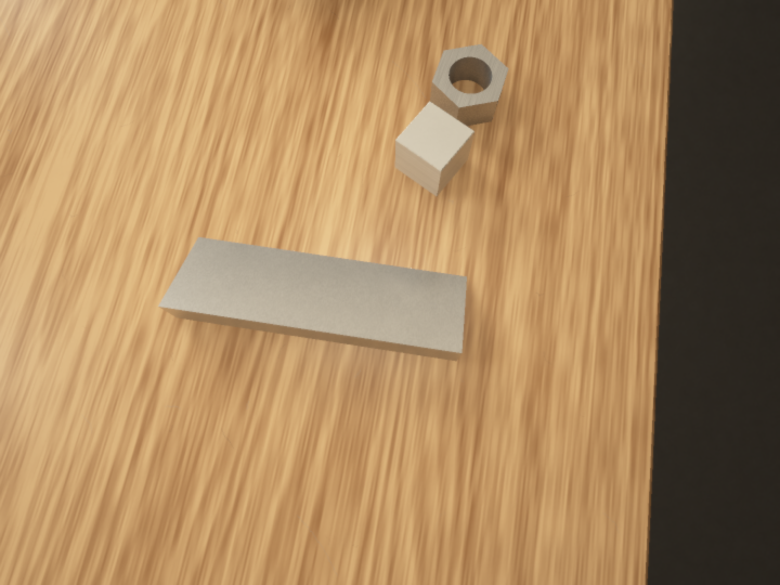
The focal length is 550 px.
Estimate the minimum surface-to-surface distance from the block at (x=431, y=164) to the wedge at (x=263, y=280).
Approximately 4.4 centimeters.

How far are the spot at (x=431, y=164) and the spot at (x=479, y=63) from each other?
Approximately 7.9 centimeters.

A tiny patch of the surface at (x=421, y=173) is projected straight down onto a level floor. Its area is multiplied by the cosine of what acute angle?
Approximately 90 degrees.

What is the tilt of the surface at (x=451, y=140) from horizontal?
Approximately 0 degrees.

